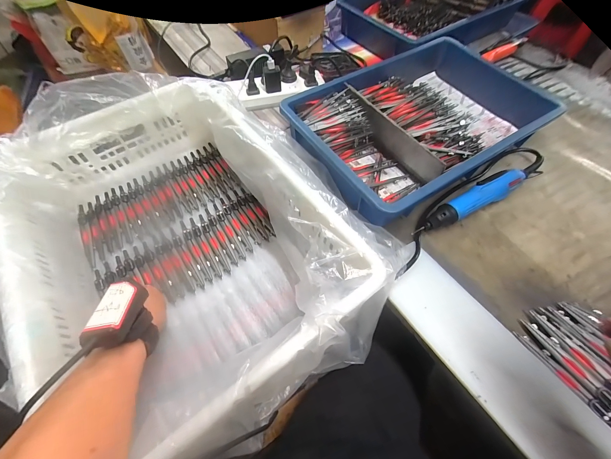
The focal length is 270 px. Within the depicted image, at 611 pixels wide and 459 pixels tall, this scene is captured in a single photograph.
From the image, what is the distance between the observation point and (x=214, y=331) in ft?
1.253

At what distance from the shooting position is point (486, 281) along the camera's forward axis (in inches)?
15.21

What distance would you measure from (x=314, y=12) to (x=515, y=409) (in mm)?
813

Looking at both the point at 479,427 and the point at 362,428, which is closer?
the point at 479,427

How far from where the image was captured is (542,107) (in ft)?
1.604

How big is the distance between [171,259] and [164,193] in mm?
147

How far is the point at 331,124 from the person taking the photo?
468 mm

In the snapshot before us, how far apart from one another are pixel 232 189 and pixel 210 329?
265 mm

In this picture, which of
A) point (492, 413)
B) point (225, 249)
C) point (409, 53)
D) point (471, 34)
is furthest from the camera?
point (471, 34)

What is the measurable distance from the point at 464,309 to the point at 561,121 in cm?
53.6

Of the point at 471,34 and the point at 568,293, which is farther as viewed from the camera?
the point at 471,34

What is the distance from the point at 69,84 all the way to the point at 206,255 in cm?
31.6

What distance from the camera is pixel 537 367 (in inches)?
12.79

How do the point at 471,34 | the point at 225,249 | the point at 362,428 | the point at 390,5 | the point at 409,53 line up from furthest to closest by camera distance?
the point at 390,5, the point at 471,34, the point at 409,53, the point at 225,249, the point at 362,428

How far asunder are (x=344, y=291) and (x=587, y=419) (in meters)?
0.309

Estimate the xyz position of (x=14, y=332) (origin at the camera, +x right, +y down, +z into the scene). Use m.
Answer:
(-0.282, 0.100, 0.263)

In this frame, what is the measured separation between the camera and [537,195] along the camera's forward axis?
476 mm

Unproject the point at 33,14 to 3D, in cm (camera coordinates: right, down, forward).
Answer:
(-71.2, -56.2, 71.1)

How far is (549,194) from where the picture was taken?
18.40 inches

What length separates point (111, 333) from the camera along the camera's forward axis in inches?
9.58

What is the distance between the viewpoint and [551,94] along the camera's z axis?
660mm

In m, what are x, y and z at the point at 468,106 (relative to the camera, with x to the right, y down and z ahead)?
(0.361, -0.272, 0.603)
